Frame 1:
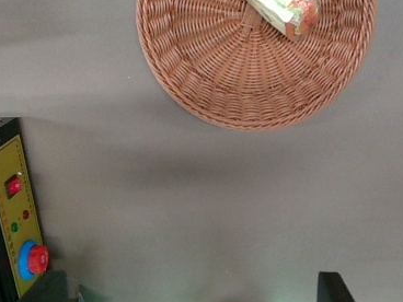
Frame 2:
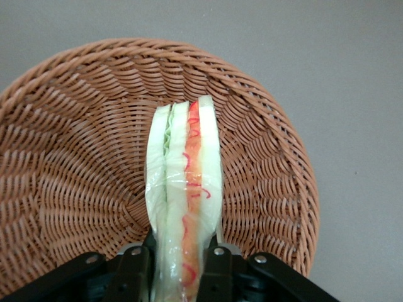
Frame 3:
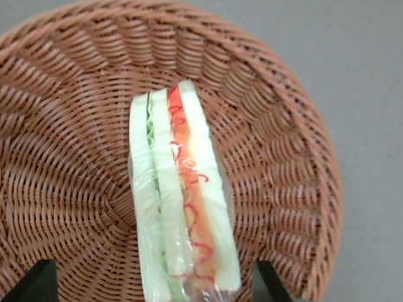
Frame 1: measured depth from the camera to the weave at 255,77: 58.5 centimetres
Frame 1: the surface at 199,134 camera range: 63.4 centimetres
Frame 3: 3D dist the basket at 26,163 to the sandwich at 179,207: 16.0 centimetres
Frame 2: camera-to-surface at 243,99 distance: 19.6 centimetres
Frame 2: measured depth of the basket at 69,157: 23.2 centimetres
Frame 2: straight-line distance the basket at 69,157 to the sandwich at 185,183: 14.5 centimetres
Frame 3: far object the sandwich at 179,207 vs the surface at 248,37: the surface at 248,37
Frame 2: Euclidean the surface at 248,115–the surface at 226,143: 4.0 centimetres
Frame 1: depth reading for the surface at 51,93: 62.6 centimetres
